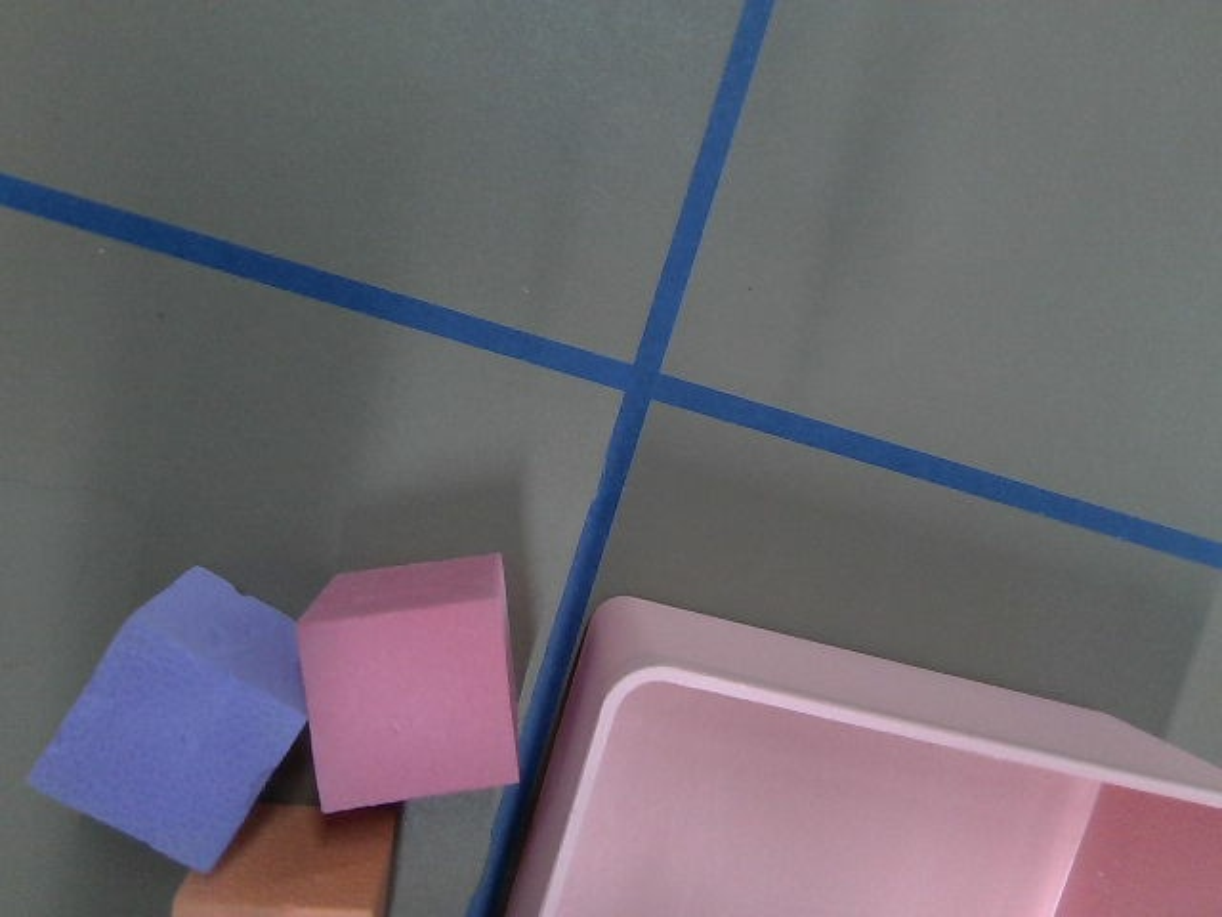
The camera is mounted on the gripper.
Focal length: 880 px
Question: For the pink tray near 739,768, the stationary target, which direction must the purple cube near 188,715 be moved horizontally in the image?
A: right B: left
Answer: A

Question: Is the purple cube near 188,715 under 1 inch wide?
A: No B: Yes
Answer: A

